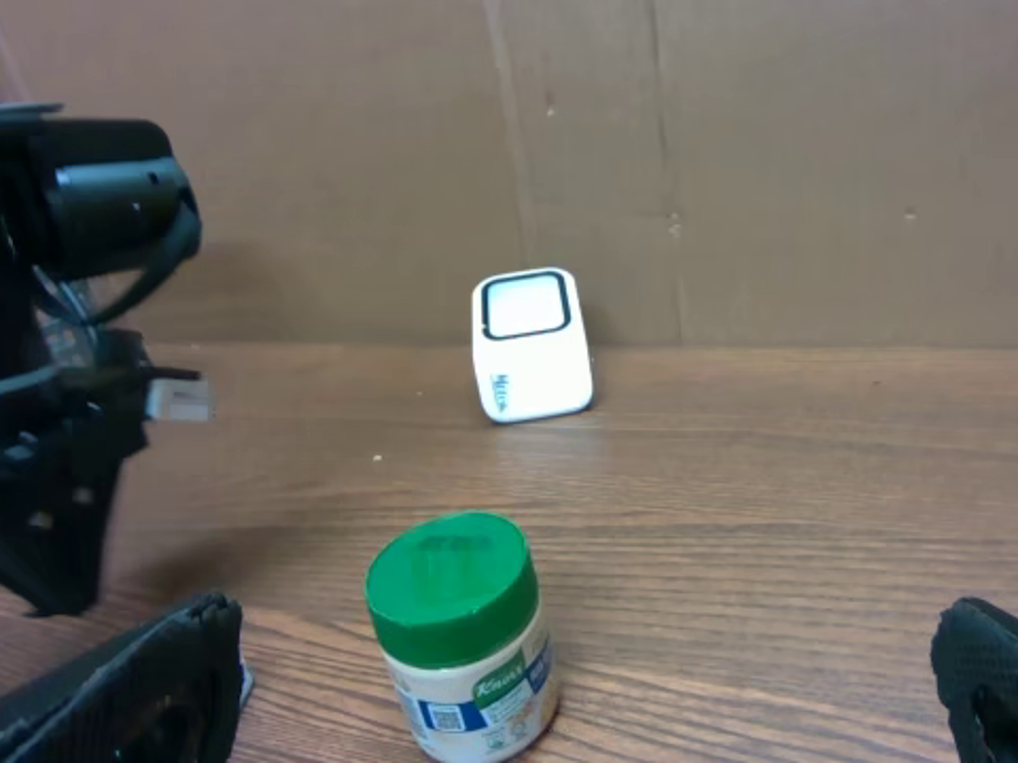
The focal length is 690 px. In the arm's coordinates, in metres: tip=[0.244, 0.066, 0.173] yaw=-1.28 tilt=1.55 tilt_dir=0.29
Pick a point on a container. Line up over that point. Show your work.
Container: pixel (452, 583)
Where the gripper would land: below the image
Gap right in the image ~ -0.073 m
Gap up in the image ~ 0.130 m
Image right, in the arm's axes = (cos(yaw), sin(yaw)) = (cos(-1.28), sin(-1.28)) = (0.287, -0.958)
Image up, in the arm's axes = (-sin(yaw), cos(yaw)) = (0.958, 0.287)
Move = gap right * image right + gap up * image up = -0.073 * (0.287, -0.958) + 0.130 * (0.958, 0.287) = (0.104, 0.107) m
New position = tip + move = (0.244, 0.066) + (0.104, 0.107) = (0.348, 0.173) m
Length of the move = sqrt(0.104**2 + 0.107**2) = 0.149 m
Lined up before the move (within 0.02 m)? 0.149 >= 0.02, so no
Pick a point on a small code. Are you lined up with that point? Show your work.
Small code: pixel (448, 721)
Where the gripper would land: below the image
Gap right in the image ~ -0.079 m
Gap up in the image ~ 0.105 m
Image right, in the arm's axes = (cos(yaw), sin(yaw)) = (cos(-1.28), sin(-1.28)) = (0.287, -0.958)
Image up, in the arm's axes = (-sin(yaw), cos(yaw)) = (0.958, 0.287)
Move = gap right * image right + gap up * image up = -0.079 * (0.287, -0.958) + 0.105 * (0.958, 0.287) = (0.078, 0.106) m
New position = tip + move = (0.244, 0.066) + (0.078, 0.106) = (0.322, 0.172) m
Length of the move = sqrt(0.078**2 + 0.106**2) = 0.132 m
Lined up (within 0.02 m)? 0.132 >= 0.02, so no
